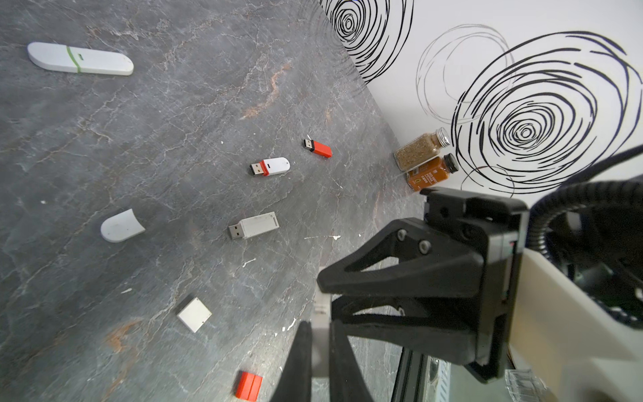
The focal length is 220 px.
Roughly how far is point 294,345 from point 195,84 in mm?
267

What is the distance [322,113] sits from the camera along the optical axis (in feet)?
1.308

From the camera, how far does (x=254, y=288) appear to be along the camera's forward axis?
215mm

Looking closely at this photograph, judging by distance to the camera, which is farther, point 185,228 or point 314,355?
point 185,228

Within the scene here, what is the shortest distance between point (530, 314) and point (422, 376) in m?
0.305

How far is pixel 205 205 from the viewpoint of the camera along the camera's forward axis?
0.209 m

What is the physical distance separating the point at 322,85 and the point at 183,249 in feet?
1.204

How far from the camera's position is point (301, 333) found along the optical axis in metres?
0.084

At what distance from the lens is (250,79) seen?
0.998 feet

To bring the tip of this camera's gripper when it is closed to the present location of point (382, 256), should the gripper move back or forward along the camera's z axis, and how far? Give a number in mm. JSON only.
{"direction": "forward", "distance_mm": 55}

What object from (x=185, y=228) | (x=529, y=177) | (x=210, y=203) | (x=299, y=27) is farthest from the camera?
(x=529, y=177)

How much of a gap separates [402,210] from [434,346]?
39.4cm

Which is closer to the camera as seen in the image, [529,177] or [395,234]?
[395,234]

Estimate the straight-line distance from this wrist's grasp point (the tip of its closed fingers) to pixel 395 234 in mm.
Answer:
82

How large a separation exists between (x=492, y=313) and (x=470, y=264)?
0.031m

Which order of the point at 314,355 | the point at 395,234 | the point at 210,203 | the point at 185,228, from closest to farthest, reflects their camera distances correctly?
the point at 314,355 → the point at 395,234 → the point at 185,228 → the point at 210,203

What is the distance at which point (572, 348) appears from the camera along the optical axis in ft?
0.288

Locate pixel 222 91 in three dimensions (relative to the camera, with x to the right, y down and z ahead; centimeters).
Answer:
(-11.5, -12.4, 26.6)

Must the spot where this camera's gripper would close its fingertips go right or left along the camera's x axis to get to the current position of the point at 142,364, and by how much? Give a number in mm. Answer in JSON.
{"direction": "left", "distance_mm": 117}

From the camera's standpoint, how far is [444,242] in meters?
0.123

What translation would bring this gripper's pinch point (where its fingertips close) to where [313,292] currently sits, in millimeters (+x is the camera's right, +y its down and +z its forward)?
(-7, 47, 165)

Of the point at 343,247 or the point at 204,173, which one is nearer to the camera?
the point at 204,173

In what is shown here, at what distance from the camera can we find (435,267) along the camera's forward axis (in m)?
0.110

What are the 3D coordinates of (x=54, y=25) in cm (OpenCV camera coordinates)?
(-20.8, -13.0, 17.6)

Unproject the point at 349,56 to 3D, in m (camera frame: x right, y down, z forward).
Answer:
(0.077, -0.353, 0.578)

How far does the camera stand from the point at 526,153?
0.545 m

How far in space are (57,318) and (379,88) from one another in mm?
701
